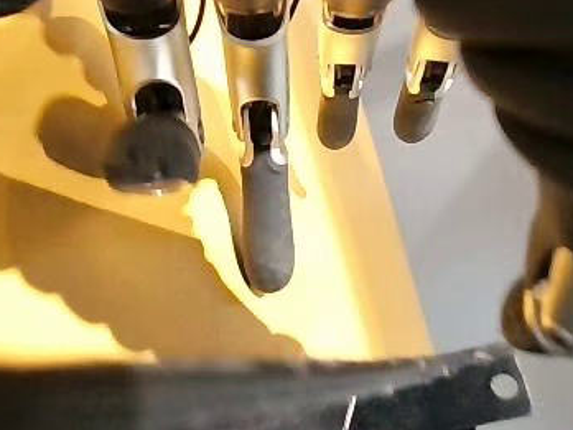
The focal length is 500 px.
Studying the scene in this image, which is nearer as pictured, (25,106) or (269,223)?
(25,106)

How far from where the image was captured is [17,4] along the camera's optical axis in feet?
0.225

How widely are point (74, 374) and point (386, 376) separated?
55mm

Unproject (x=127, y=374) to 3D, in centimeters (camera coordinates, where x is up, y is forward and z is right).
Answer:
(-2.2, 6.8, -2.1)

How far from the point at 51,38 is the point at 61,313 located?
1.67 inches

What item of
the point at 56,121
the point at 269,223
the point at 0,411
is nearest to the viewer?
the point at 0,411

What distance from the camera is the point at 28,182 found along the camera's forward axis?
6.7 cm

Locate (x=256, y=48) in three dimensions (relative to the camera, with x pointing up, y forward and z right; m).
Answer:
(0.036, 0.110, -0.007)

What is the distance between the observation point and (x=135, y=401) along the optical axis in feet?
0.217

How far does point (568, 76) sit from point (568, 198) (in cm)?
1.7

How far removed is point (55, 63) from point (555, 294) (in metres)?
0.085

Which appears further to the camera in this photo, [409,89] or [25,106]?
[409,89]

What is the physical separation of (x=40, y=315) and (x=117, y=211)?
2.7 cm

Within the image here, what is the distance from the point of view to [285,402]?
0.084 m

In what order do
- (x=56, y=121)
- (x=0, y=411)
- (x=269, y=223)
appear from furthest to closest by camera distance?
(x=269, y=223)
(x=56, y=121)
(x=0, y=411)

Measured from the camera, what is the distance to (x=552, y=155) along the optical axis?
2.41 inches

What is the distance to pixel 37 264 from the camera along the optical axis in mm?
74

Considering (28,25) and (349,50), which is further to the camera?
(349,50)

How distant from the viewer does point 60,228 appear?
0.070 meters

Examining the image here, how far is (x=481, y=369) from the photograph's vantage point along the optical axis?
96 mm

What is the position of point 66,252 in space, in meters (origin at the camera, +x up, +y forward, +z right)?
(-0.006, 0.075, -0.033)

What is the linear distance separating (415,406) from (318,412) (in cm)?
2.0

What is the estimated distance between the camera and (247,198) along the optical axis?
0.443 ft
